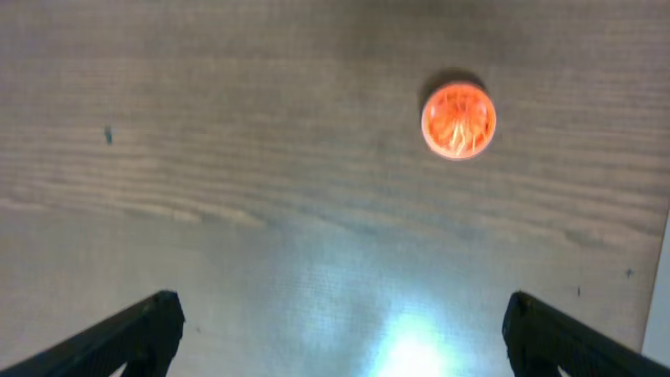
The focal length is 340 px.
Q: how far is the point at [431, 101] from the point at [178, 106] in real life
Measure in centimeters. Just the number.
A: 21.5
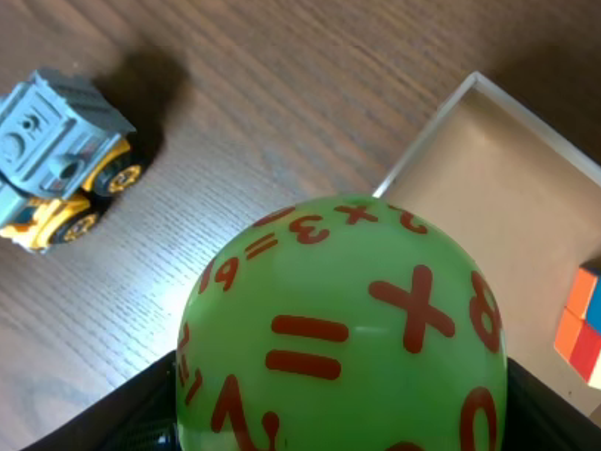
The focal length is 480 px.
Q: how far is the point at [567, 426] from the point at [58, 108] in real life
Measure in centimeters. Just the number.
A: 24.2
